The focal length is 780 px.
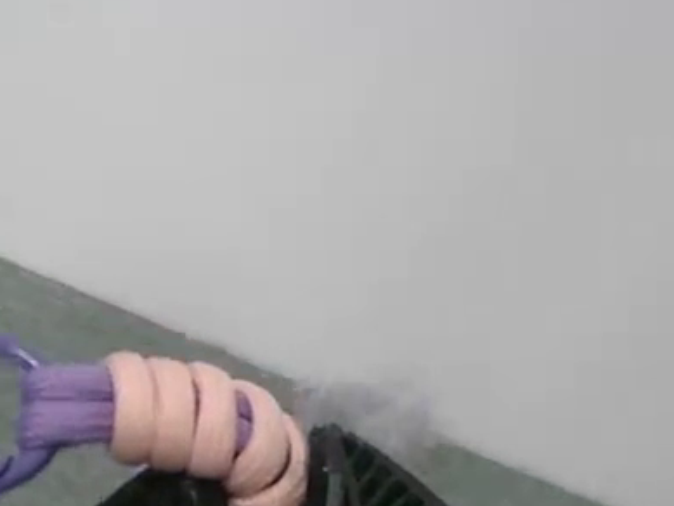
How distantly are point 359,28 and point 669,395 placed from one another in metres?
0.292

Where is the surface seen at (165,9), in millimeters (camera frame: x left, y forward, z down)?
(84, 394, -119)

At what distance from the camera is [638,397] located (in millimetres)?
484

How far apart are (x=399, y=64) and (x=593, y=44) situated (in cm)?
9.4

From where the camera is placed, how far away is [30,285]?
0.446 metres

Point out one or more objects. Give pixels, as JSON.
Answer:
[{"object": "pink cord", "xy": [203, 416]}]

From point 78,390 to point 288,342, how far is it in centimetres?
37.0

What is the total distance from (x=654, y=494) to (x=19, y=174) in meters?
0.447

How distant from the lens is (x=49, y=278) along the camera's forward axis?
0.457 m

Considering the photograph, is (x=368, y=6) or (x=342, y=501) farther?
(x=368, y=6)

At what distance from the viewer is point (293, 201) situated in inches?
17.11

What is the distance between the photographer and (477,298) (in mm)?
459

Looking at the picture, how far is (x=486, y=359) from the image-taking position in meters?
0.478

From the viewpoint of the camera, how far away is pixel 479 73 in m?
0.400

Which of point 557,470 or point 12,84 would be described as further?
point 557,470

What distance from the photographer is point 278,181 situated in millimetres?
430

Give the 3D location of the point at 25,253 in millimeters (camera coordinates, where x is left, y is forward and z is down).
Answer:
(180, 455, 1)

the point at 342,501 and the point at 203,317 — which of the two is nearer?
the point at 342,501
